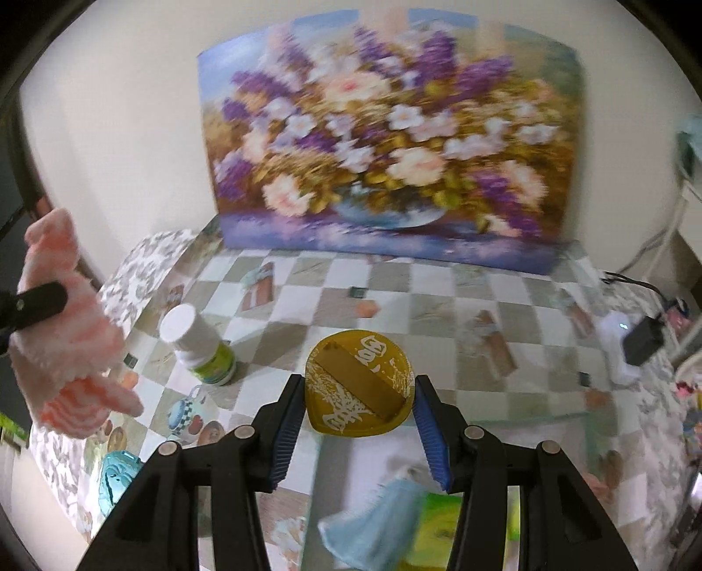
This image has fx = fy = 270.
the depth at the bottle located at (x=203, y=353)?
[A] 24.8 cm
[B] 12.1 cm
A
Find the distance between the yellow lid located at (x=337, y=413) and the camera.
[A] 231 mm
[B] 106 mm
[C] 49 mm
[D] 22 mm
B
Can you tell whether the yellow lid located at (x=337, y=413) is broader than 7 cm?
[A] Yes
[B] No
B
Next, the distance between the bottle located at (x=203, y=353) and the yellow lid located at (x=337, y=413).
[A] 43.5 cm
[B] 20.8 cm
B
